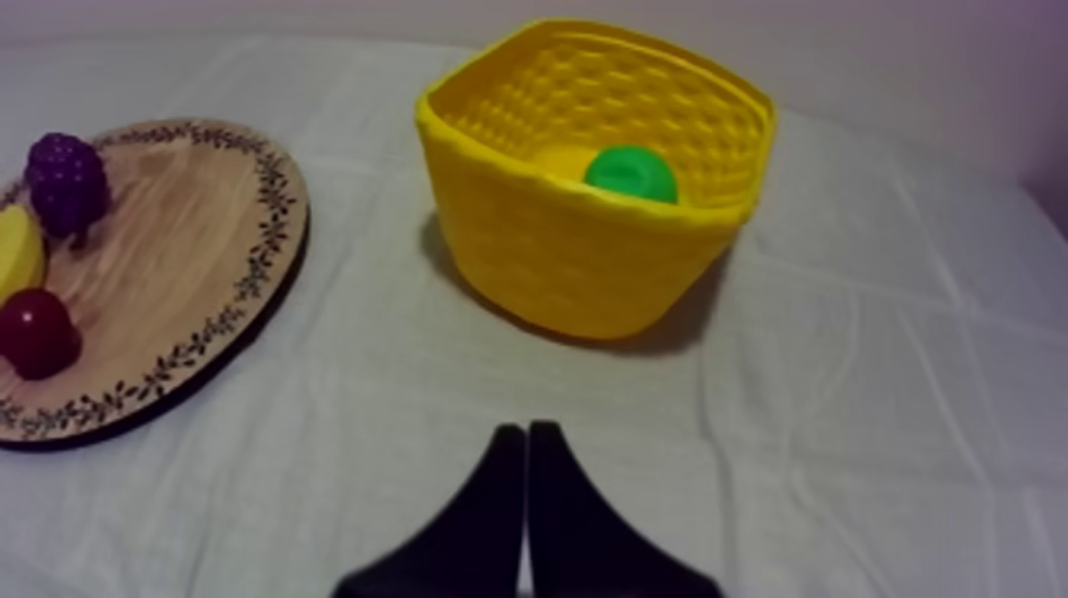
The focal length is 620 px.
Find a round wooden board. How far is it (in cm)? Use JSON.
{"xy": [183, 239], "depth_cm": 34.8}
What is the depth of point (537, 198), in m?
0.272
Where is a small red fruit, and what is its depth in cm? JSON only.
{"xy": [35, 330], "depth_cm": 24.4}
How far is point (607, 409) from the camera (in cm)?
31.6
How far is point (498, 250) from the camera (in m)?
0.309
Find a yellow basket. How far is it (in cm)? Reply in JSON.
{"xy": [580, 263], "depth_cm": 29.4}
